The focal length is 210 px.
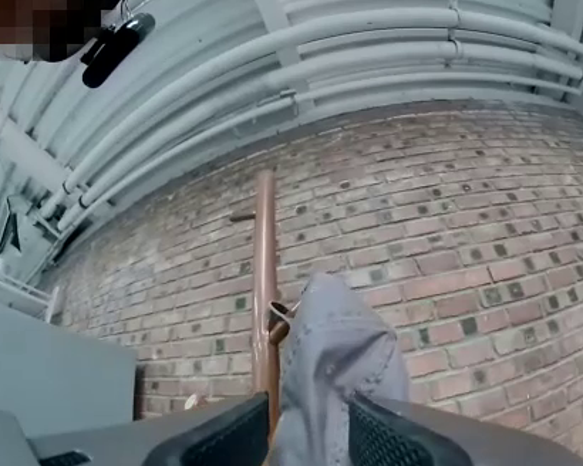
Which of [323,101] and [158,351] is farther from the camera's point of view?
[323,101]

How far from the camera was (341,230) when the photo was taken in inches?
25.19

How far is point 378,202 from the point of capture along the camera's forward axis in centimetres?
66.5

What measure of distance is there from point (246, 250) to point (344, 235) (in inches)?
12.76

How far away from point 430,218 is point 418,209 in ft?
0.147

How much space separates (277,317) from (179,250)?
767mm

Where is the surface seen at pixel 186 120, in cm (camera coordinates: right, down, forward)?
(-51.4, -58.3, 101.3)

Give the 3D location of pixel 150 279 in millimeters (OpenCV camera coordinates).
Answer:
(-612, 172, 820)

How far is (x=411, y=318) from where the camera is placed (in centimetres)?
42.7

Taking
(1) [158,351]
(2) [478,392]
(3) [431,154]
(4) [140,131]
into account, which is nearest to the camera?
(2) [478,392]

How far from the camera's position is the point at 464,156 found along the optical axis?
68.8 cm

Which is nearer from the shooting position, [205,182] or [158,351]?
[158,351]

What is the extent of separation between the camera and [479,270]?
0.436 m

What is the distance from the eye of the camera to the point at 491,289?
15.72 inches

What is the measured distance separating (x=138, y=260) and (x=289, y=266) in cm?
80.8

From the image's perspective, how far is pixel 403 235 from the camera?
56.8 cm

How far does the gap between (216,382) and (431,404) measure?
1.771 feet

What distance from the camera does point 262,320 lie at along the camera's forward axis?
227 millimetres

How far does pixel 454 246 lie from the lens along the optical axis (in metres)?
0.499

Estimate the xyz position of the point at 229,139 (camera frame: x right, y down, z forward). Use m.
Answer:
(-0.364, -0.564, 1.270)

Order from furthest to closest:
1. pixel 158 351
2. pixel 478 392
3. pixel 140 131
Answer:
pixel 140 131 → pixel 158 351 → pixel 478 392

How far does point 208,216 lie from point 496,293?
1.032 m

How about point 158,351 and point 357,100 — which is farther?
point 357,100
